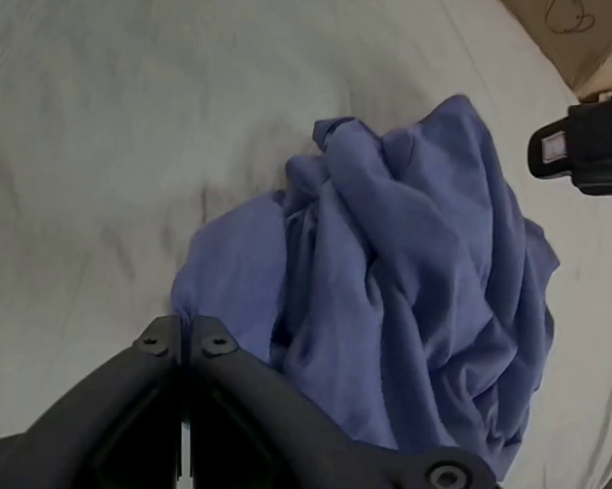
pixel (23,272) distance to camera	15.3 cm
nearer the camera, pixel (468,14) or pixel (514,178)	Pixel (514,178)
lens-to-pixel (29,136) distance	17.5 cm
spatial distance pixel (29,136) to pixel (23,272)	8.7 cm
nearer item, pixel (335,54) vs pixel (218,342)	Pixel (218,342)
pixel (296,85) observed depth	28.6 cm
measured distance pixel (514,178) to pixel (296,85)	25.6 cm
